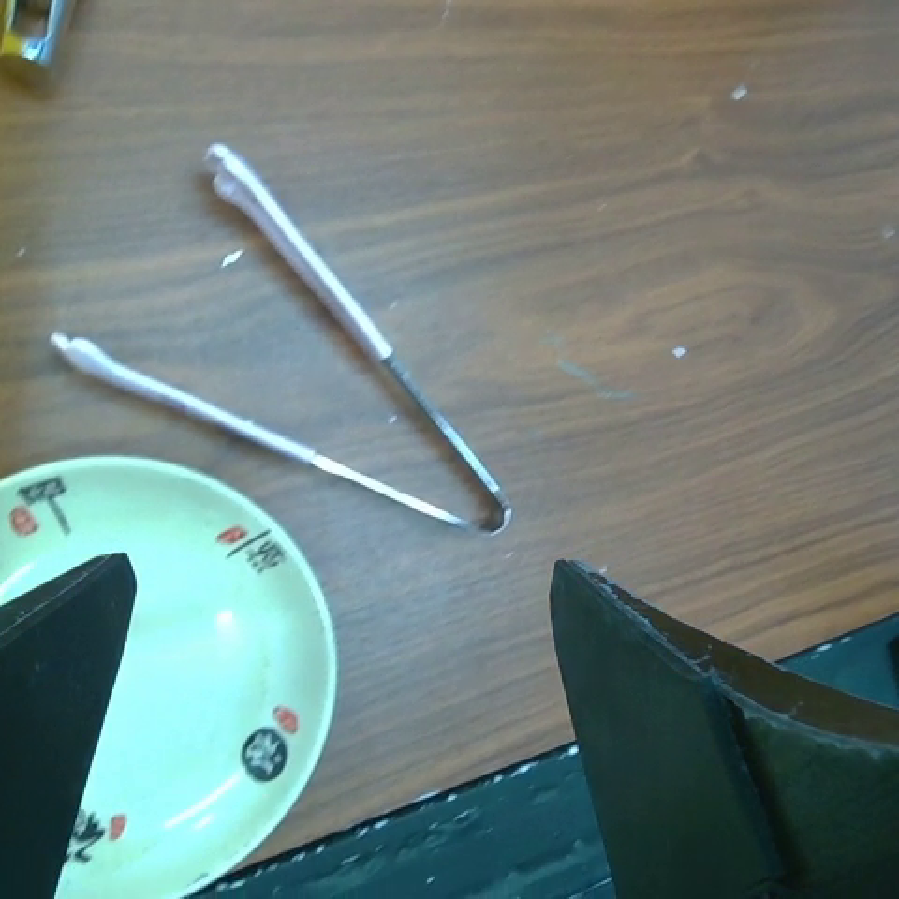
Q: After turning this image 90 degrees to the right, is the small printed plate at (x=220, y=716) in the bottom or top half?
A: top
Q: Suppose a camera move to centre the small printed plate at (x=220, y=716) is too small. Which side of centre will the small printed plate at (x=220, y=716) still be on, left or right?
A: left
